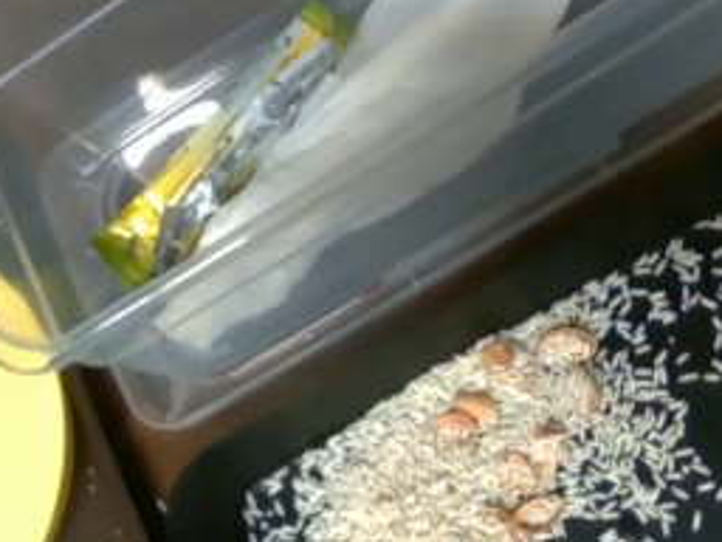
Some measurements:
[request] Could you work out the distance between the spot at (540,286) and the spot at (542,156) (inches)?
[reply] about 1.9 inches
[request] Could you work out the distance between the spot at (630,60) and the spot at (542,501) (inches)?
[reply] about 5.9 inches
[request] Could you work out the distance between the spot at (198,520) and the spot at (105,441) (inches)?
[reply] about 2.1 inches
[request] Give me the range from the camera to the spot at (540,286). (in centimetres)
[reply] about 33.4 centimetres
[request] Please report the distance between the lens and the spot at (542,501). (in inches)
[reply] about 12.3 inches
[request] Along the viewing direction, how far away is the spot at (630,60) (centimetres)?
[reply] about 29.5 centimetres
